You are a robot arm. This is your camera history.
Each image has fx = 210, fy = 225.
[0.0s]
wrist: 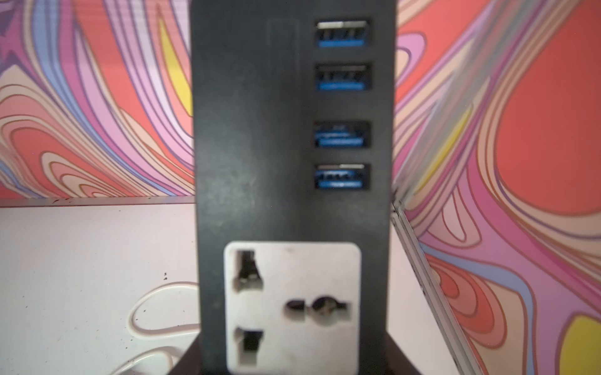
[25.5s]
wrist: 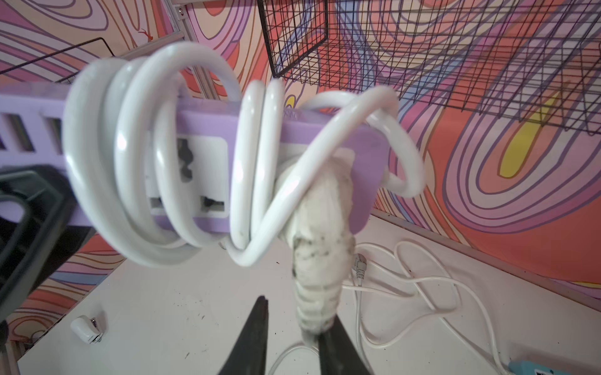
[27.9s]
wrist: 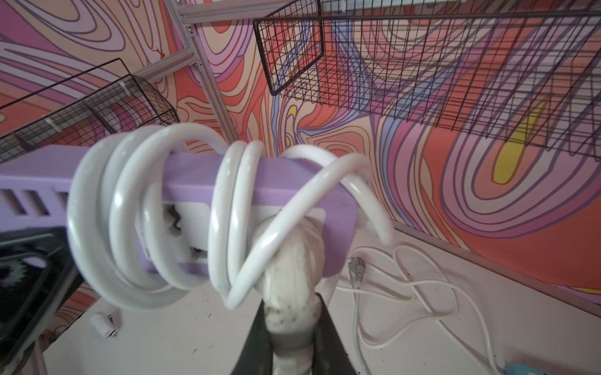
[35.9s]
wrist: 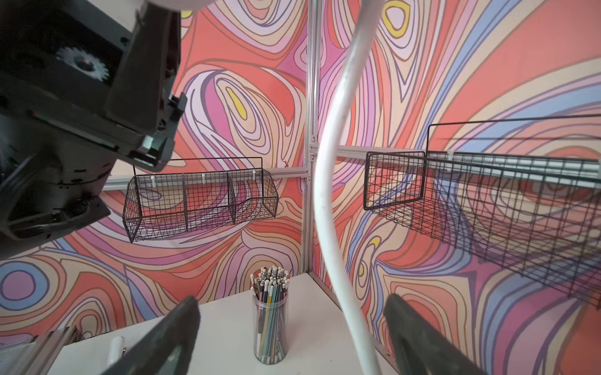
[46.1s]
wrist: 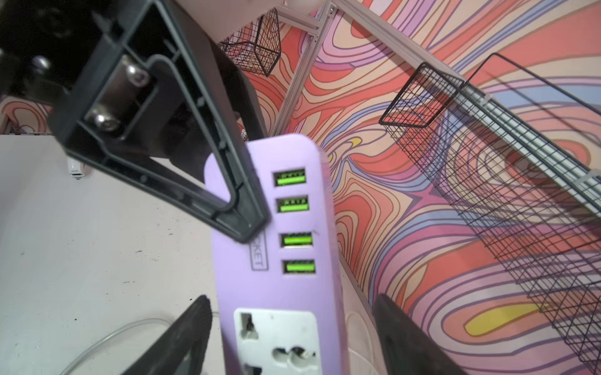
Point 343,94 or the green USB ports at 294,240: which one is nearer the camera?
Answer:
the green USB ports at 294,240
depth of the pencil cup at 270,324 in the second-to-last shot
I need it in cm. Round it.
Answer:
46 centimeters
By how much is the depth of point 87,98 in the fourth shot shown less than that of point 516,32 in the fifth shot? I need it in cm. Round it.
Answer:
23 centimeters
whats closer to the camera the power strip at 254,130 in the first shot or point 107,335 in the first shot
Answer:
the power strip at 254,130 in the first shot
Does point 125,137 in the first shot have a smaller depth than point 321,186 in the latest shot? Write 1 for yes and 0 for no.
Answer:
0
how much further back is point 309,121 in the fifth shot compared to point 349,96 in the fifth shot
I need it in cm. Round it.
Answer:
14 centimeters
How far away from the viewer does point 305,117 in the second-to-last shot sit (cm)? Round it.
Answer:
76 centimeters
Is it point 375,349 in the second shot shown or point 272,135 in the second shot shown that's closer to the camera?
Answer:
point 272,135 in the second shot shown
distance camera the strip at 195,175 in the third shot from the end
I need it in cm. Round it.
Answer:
9 centimeters
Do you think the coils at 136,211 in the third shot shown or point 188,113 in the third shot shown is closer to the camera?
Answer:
the coils at 136,211 in the third shot shown
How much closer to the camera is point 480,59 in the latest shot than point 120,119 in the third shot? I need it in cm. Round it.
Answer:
15 centimeters
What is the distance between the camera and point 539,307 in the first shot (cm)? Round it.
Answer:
25 centimeters
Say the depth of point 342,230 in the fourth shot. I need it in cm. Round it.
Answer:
69 centimeters
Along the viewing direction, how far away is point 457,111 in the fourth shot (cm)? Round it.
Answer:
39 centimeters
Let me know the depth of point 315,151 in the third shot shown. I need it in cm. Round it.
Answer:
9 centimeters
